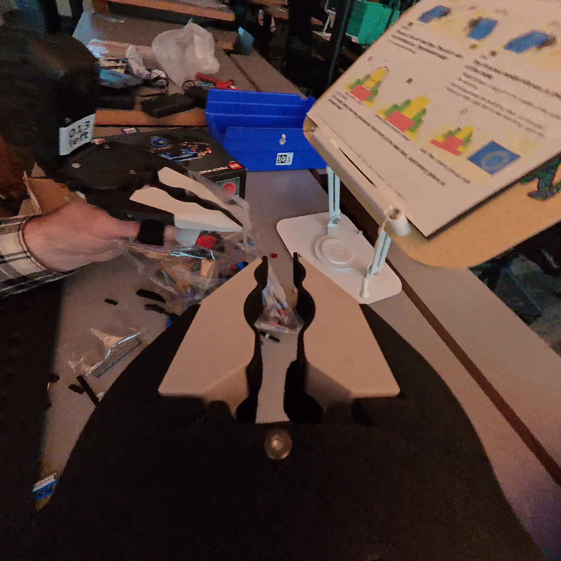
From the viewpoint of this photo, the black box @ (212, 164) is 44 cm away.
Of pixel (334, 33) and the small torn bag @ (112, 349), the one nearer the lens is the small torn bag @ (112, 349).
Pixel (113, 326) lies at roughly 31 cm from the camera.
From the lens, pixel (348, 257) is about 43 cm away.
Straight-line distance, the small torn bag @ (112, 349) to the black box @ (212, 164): 34 cm.
